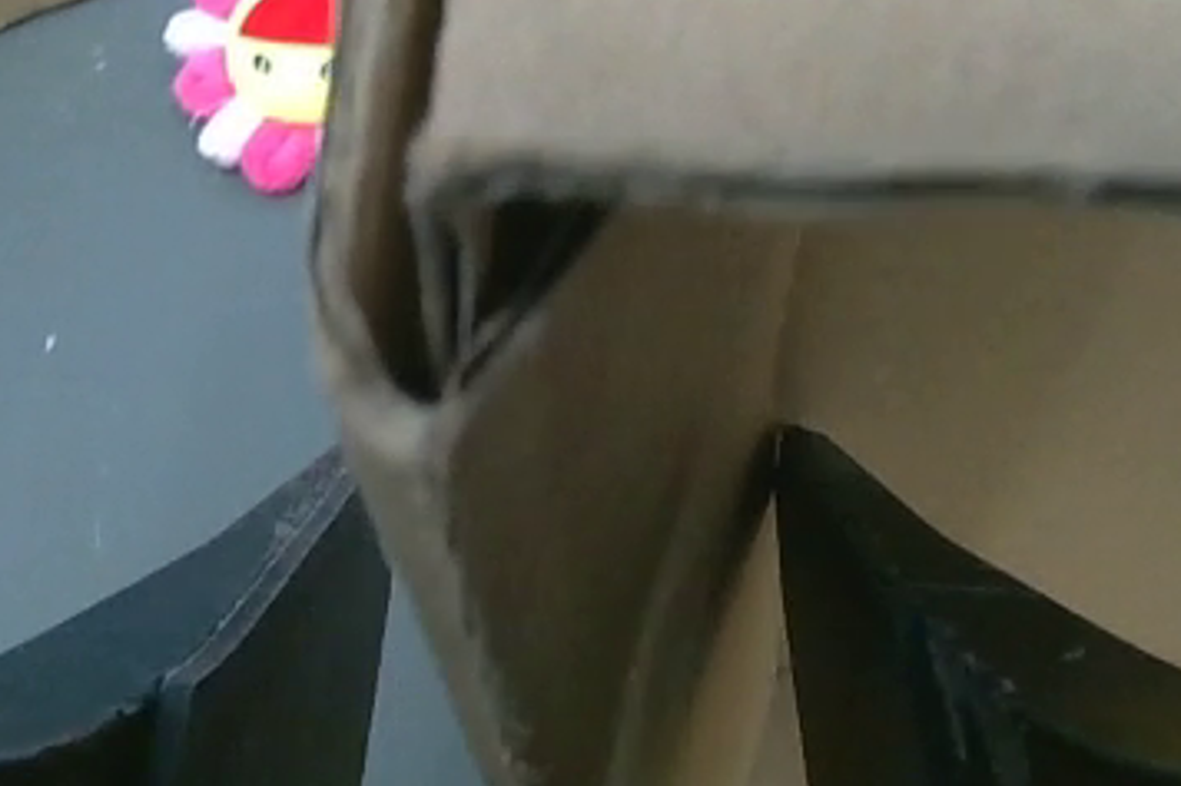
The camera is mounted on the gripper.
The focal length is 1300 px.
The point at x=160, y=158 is 0.000 meters above the table.
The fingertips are 0.076 meters off the table.
